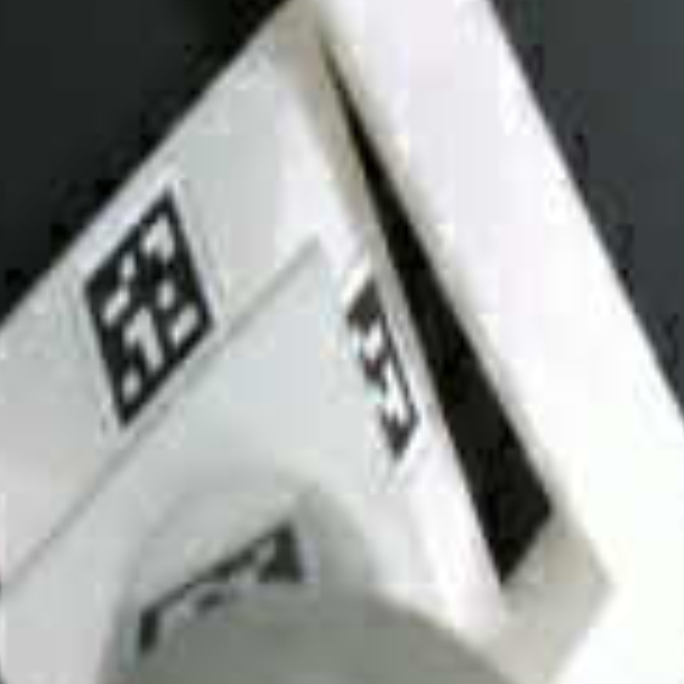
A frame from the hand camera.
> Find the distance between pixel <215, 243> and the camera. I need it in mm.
About 161mm from the camera.
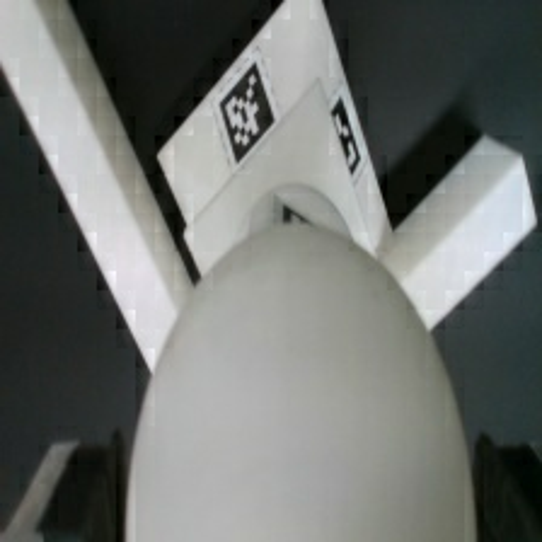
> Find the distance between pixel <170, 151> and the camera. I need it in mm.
About 178mm from the camera.
